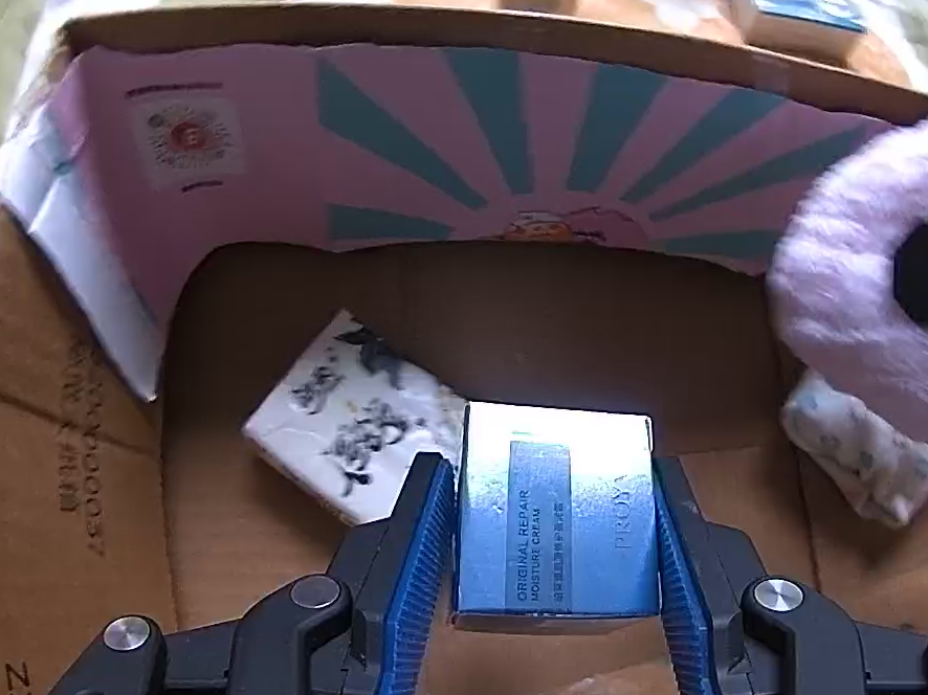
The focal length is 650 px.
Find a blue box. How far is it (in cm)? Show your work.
Location: (554, 524)
Edge pixels: (555, 408), (555, 628)
Size in pixels = 628 - 408 = 220 px
True size ~ 3.8 cm
Distance = focal length * true size / size in pixels = 650 * 3.8 / 220 = 11.2 cm
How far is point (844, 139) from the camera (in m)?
0.177
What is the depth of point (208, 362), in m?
0.199
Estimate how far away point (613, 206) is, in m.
0.214
